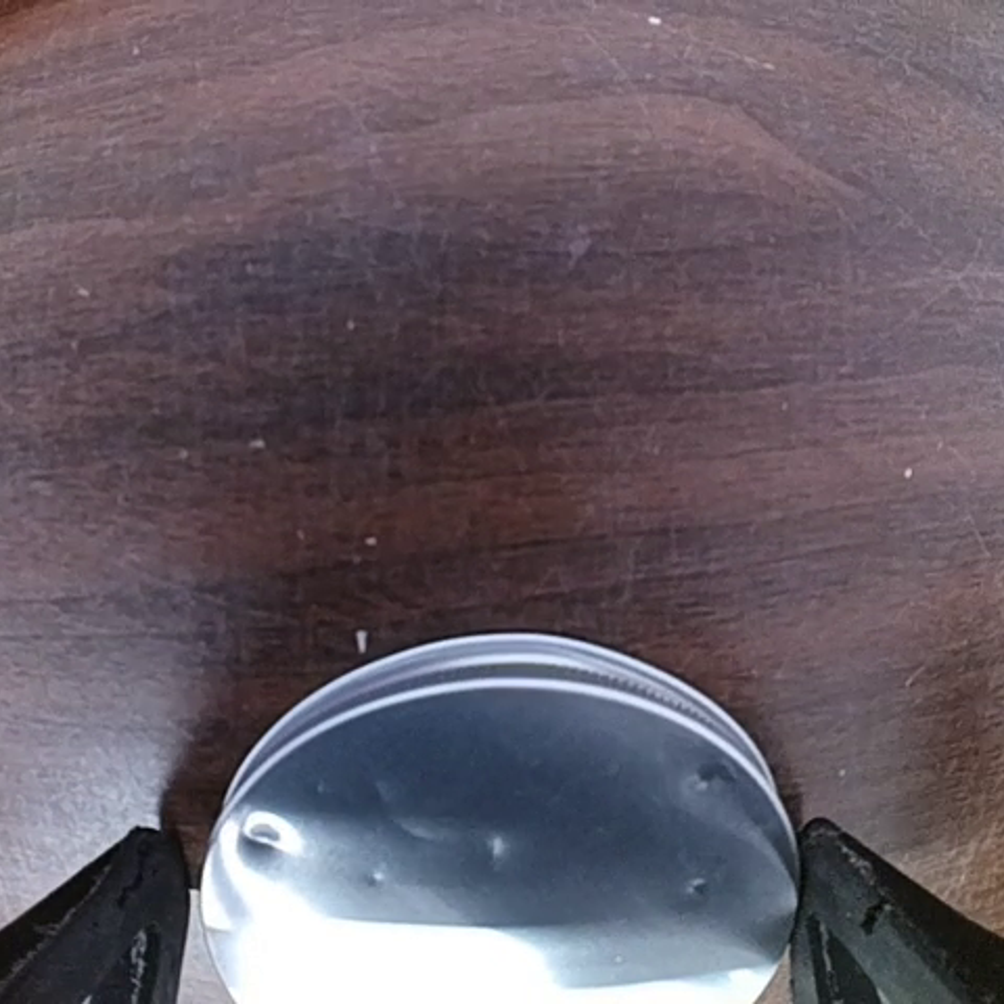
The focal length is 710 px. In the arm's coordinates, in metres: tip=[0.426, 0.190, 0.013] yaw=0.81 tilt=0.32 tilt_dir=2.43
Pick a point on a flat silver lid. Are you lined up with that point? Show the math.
Flat silver lid: pixel (503, 839)
Where the gripper would land: (481, 876)
Offset right in the picture ≈ 0.003 m
Offset up in the picture ≈ 0.015 m
Picture right, in the arm's axes = (cos(yaw), sin(yaw)) = (cos(0.81), sin(0.81)) = (0.689, 0.724)
Picture up, in the arm's axes = (-sin(yaw), cos(yaw)) = (-0.724, 0.689)
Move = offset right × picture right + offset up × picture up = 0.003 × (0.689, 0.724) + 0.015 × (-0.724, 0.689) = (-0.009, 0.013) m
Target = tip + move = (0.426, 0.190) + (-0.009, 0.013) = (0.417, 0.203) m
Length of the move = √((-0.009)² + 0.013²) = 0.016 m
Lined up (within 0.02 m)? 0.016 < 0.02, so yes
